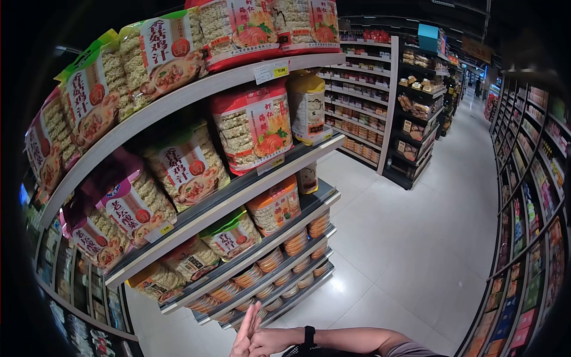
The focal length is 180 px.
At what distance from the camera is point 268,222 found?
66.0 cm

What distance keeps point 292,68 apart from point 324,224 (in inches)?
31.72

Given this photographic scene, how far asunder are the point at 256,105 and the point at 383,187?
7.089ft

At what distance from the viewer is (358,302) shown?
1.32m

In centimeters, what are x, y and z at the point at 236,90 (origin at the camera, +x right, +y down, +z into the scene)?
(-14.3, -21.0, 35.5)

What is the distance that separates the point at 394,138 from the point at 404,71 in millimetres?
835

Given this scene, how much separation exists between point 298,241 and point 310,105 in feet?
2.14

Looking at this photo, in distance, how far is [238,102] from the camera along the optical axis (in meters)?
0.36

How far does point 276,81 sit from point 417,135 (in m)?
1.85

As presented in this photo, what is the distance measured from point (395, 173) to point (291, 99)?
2158 mm

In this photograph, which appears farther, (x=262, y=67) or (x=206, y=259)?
(x=206, y=259)

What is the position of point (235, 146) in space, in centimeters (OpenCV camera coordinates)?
(-15.8, -9.3, 41.9)

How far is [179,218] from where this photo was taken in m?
0.42

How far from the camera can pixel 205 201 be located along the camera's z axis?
0.46m

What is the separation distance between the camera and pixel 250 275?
0.78 metres

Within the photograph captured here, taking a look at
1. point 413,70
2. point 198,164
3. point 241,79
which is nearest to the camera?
point 241,79

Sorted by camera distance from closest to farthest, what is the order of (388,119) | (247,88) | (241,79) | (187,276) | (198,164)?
(241,79) → (247,88) → (198,164) → (187,276) → (388,119)

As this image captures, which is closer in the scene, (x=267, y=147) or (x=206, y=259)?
(x=267, y=147)

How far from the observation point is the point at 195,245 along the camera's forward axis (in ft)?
1.69

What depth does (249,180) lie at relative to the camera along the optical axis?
50.7 centimetres

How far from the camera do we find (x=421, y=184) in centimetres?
214.0

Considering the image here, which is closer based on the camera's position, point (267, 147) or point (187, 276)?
point (267, 147)

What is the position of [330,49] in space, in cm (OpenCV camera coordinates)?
(8.1, -36.6, 39.7)
